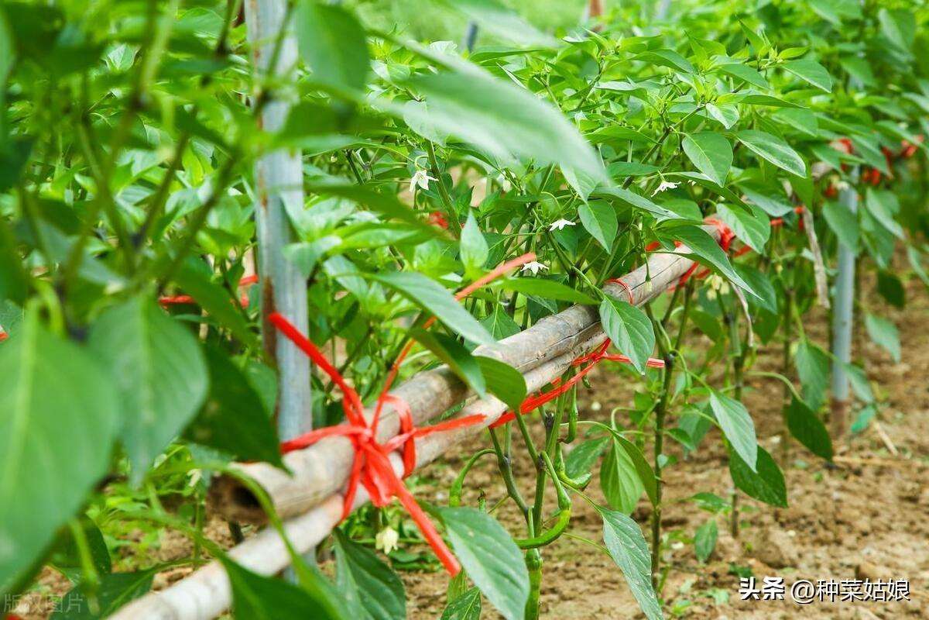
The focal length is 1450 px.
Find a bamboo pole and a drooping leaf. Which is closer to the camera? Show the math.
Bamboo pole: pixel (429, 401), depth ≈ 109.8 cm
Drooping leaf: pixel (149, 376), depth ≈ 80.8 cm
Depths: 80.8 < 109.8
Answer: drooping leaf
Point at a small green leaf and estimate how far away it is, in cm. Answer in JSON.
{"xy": [436, 303], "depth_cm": 95.0}
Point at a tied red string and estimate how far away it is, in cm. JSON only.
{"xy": [191, 301], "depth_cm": 110.3}
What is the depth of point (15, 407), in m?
0.765
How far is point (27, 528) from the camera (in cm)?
73.4
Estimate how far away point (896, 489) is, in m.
2.242
